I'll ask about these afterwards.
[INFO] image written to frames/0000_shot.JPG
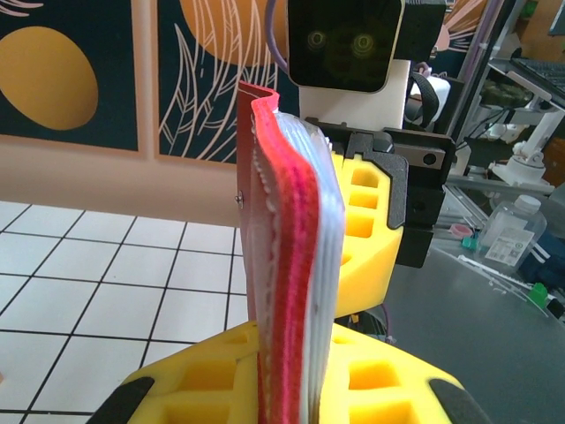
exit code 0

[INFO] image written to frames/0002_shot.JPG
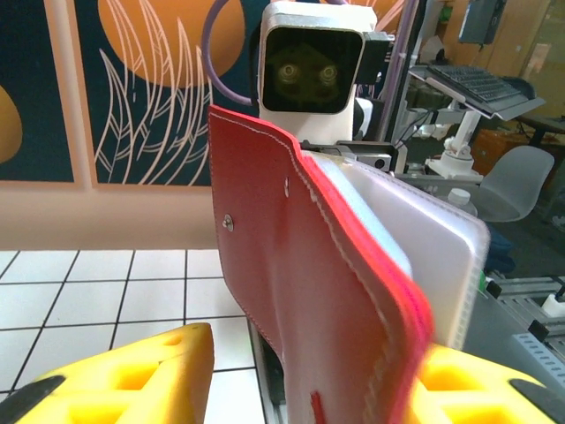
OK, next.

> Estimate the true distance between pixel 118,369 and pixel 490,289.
Roughly 0.806 meters.
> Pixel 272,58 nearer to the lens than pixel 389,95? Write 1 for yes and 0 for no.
1
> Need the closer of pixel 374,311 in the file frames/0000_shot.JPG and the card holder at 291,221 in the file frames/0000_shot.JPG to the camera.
The card holder at 291,221 in the file frames/0000_shot.JPG is closer.
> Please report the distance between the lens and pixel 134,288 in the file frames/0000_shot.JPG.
0.544 meters from the camera.
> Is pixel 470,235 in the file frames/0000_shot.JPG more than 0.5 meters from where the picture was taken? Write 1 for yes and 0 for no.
1
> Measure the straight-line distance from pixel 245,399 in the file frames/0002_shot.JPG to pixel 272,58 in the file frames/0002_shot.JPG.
About 0.431 meters.
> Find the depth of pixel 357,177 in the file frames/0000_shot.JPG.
I'd estimate 0.144 meters.
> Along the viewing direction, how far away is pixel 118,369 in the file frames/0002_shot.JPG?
Roughly 0.070 meters.
